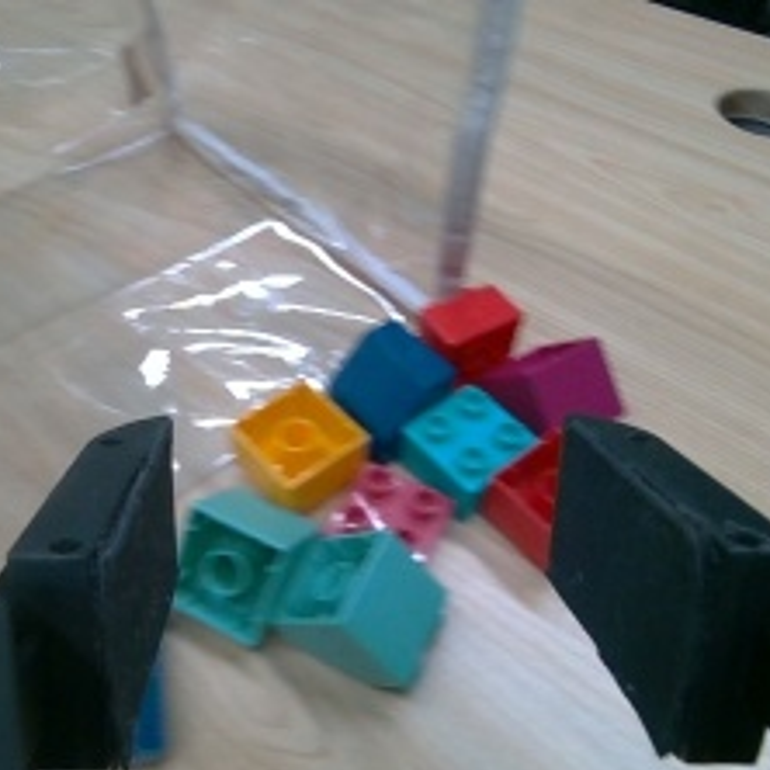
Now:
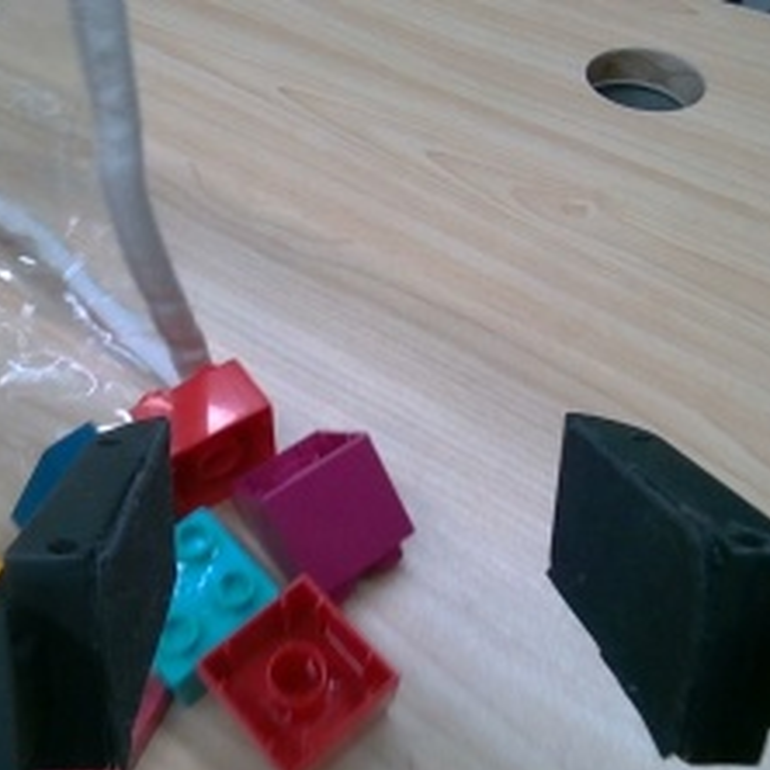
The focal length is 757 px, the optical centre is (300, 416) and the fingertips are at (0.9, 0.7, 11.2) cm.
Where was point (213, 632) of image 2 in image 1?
[495, 460]
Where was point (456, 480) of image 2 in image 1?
[642, 389]
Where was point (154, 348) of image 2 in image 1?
[404, 282]
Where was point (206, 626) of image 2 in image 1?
[489, 455]
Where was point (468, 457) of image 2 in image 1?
[649, 375]
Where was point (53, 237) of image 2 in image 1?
[314, 201]
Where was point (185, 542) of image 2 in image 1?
[467, 403]
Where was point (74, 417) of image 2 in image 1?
[348, 330]
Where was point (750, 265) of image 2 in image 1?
out of view
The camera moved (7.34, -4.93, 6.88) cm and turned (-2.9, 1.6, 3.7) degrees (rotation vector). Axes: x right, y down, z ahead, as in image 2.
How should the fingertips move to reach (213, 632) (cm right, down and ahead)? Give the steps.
Same point in image 1: (495, 460)
Lens distortion: small
Corrected for the turn = (495, 460) rotated by (2.9, -1.6, -3.7) degrees = (474, 410)
Parallax in x = 474 − 213 = 261 px
Pixels from centre = 474 − 300 = 174 px
Depth = (focal length × move right − pixels from centre × move ahead) ÷ parallax = (757 × 7.34 − 174 × 6.88) ÷ 261 = (5556.38 − 1197.12) ÷ 261 = 4359.26 ÷ 261 = 16.7 cm
Right of the camera = (x − centre x) × depth ÷ focal length = (213 − 300) × 16.7 ÷ 757 = -1.9 cm
Down from the camera = (y − centre y) × depth ÷ focal length = (632 − 416) × 16.7 ÷ 757 = 4.8 cm
From the fingertips = (right, down, depth) − fingertips = (-1.9, 4.8, 16.7) − (0.9, 0.7, 11.2) = (-2.8, 4.1, 5.5) cm
Between the fingers? no
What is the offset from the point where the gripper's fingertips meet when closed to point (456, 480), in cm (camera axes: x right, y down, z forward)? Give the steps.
Same point in image 1: (642, 389)
Lens distortion: small
Corrected for the turn = (642, 389) rotated by (2.9, -1.6, -3.7) degrees = (614, 330)
Parallax in x = 614 − 456 = 158 px
Pixels from centre = 614 − 300 = 314 px
Depth = (focal length × move right − pixels from centre × move ahead) ÷ parallax = (757 × 7.34 − 314 × 6.88) ÷ 158 = (5556.38 − 2160.32) ÷ 158 = 3396.06 ÷ 158 = 21.5 cm
Right of the camera = (x − centre x) × depth ÷ focal length = (456 − 300) × 21.5 ÷ 757 = 4.4 cm
Down from the camera = (y − centre y) × depth ÷ focal length = (480 − 416) × 21.5 ÷ 757 = 1.8 cm
From the fingertips = (right, down, depth) − fingertips = (4.4, 1.8, 21.5) − (0.9, 0.7, 11.2) = (3.5, 1.1, 10.3) cm
Between the fingers? no
